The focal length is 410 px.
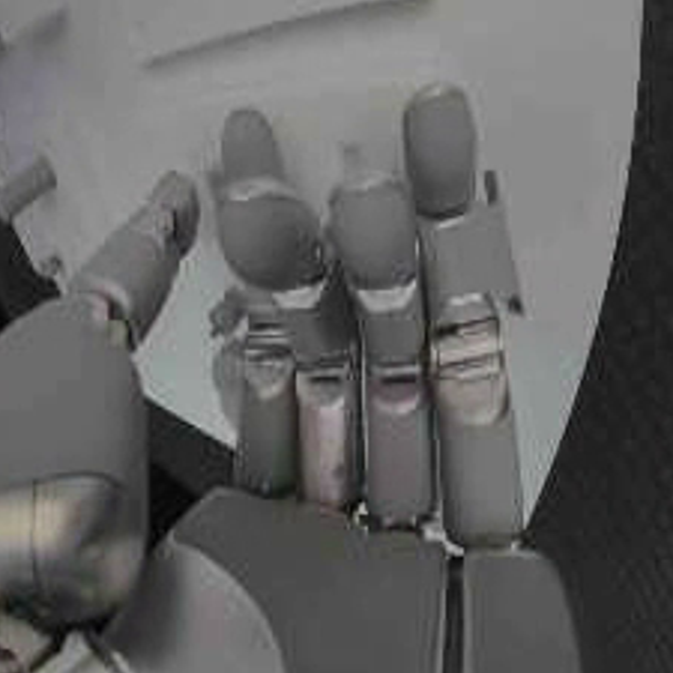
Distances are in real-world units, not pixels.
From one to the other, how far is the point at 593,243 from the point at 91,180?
219 mm

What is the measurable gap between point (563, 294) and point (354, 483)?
0.264 ft

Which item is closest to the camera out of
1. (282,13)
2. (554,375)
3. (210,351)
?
(282,13)

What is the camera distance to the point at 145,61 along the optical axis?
126mm

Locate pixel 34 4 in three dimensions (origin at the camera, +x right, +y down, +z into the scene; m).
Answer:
(-0.119, -0.108, 0.111)

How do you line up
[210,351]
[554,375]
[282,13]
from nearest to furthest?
1. [282,13]
2. [554,375]
3. [210,351]

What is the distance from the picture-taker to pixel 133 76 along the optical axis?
0.435 feet

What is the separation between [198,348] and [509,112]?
0.192m

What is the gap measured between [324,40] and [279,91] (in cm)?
1.8

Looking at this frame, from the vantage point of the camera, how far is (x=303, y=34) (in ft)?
0.338

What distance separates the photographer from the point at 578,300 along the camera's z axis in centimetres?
12.2

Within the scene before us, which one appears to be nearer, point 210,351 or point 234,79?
point 234,79

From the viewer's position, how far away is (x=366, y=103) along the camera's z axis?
102mm

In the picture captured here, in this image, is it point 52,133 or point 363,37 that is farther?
point 52,133

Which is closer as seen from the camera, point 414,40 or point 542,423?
point 414,40

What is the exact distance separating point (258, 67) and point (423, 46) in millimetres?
51

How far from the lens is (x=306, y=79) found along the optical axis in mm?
111

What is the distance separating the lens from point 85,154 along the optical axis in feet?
0.559

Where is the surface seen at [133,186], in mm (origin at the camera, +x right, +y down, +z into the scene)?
(-95, -56, 170)

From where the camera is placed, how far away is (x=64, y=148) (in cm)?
16.4

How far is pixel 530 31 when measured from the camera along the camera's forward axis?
84 mm

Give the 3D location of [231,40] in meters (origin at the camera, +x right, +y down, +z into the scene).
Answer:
(-0.030, -0.074, 0.111)

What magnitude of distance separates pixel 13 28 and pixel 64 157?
0.203 feet
